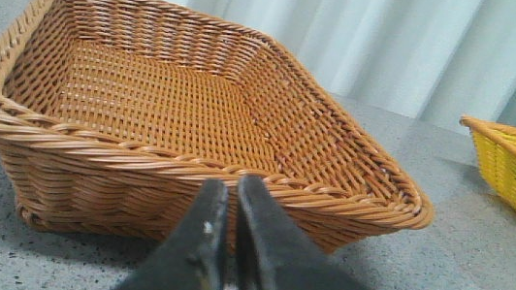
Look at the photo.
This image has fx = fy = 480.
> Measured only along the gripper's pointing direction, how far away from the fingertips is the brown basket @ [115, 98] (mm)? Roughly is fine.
About 246 millimetres.
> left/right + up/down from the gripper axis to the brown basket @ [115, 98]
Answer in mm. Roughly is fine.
Move 85 millimetres to the left and 56 millimetres down.
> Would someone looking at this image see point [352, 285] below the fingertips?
Yes.
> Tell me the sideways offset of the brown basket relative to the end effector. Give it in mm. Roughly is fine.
From here, 85 millimetres to the left.
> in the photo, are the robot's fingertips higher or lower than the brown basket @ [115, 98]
The robot's fingertips are lower in the photo.
